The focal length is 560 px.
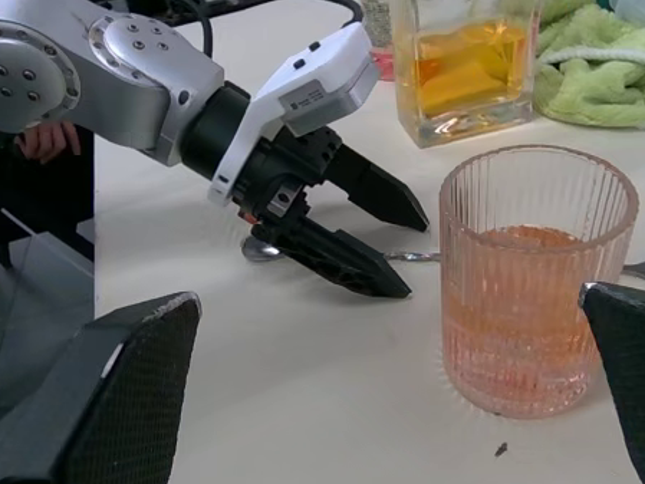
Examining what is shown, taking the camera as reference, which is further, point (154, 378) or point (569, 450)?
point (569, 450)

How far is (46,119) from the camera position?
289 millimetres

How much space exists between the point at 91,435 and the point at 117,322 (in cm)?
1.8

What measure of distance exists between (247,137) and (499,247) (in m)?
0.13

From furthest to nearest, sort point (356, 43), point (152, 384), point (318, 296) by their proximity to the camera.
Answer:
point (318, 296)
point (356, 43)
point (152, 384)

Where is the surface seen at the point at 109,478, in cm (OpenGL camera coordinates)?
(-2.5, -2.8, -6.5)

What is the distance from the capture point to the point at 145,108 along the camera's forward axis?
282 mm

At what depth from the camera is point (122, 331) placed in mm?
73

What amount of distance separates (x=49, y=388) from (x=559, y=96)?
41.7 centimetres

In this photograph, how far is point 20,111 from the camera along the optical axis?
11.06 inches

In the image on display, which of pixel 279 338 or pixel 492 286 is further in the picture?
pixel 279 338

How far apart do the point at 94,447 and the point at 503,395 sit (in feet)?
0.65

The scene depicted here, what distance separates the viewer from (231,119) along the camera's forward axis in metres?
0.28

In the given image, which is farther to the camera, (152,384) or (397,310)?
(397,310)

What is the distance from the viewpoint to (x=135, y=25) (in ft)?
0.94

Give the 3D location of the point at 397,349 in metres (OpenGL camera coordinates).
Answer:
(0.036, -0.052, -0.270)

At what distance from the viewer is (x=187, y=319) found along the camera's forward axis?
0.09m

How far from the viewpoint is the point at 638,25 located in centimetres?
41.8

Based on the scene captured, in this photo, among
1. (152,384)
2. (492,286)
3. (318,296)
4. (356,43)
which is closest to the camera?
(152,384)

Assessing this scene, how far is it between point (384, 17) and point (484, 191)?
11.33 inches

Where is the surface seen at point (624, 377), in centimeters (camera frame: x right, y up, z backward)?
(4.9, -2.2, -8.9)

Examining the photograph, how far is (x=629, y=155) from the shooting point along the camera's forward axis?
0.37 metres

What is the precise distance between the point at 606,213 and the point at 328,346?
13.8 centimetres
